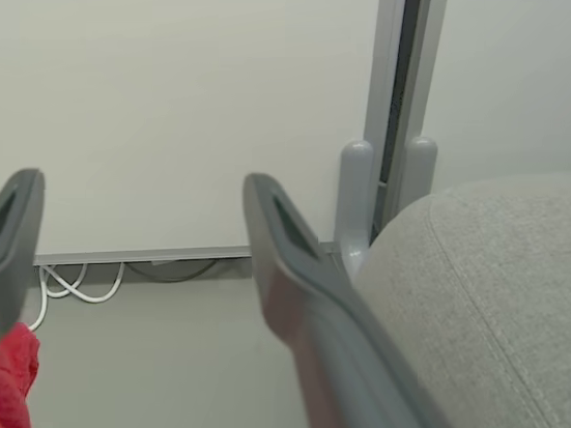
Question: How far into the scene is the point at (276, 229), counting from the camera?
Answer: 9.2 cm

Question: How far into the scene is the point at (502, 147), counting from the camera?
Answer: 74.6 cm

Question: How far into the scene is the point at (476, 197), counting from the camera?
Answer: 41.4 cm

